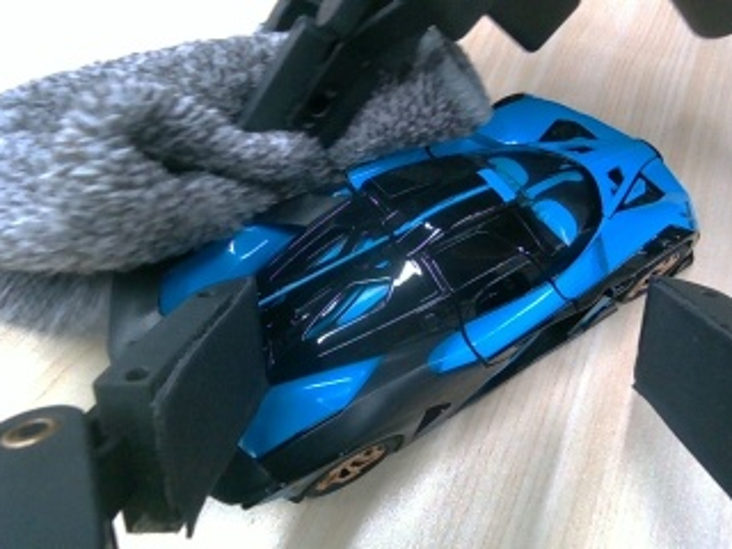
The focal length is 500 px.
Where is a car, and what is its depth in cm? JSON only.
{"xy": [433, 268], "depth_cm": 10.9}
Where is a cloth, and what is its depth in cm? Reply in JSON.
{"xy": [104, 170], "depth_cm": 10.1}
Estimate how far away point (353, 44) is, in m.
0.110
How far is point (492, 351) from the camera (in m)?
0.109
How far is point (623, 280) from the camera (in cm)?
12.2
